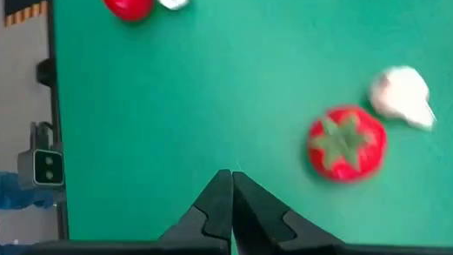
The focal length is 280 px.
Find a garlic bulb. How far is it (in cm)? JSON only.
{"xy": [400, 93], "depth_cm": 24.7}
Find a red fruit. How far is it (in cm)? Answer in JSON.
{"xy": [348, 132], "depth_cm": 23.1}
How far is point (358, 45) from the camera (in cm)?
30.5
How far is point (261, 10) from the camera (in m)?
0.344
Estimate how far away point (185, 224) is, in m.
0.064
